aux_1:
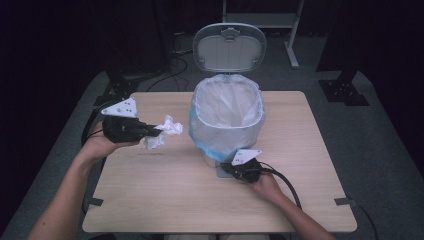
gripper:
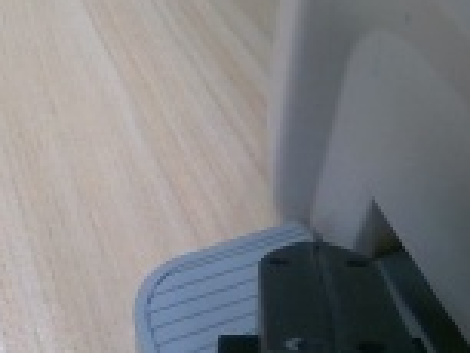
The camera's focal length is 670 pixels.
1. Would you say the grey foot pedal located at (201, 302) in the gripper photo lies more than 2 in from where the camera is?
yes
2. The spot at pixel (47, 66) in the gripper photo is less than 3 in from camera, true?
no
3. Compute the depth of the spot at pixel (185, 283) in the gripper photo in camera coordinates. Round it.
5 in
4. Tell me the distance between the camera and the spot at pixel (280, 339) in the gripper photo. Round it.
3 in
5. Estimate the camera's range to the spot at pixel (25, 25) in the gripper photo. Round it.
7 in
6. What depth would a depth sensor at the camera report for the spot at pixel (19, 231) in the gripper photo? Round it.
5 in
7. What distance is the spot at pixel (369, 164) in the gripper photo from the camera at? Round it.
4 in
